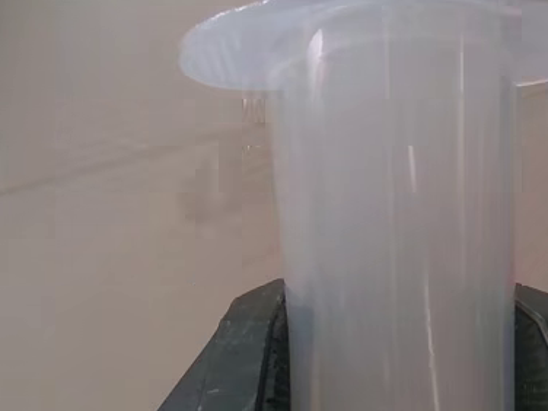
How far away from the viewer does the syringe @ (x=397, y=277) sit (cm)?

7.4

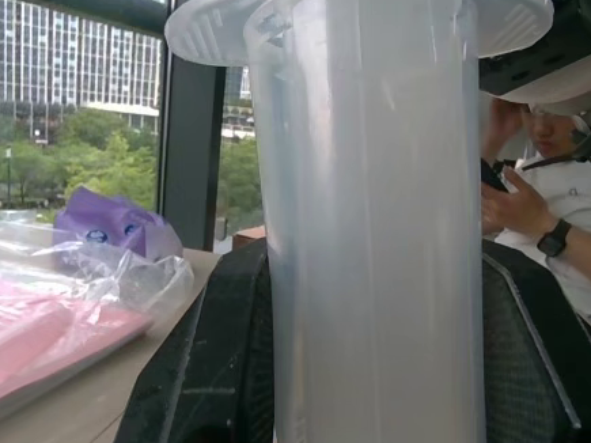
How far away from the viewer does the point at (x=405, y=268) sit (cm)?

7.6

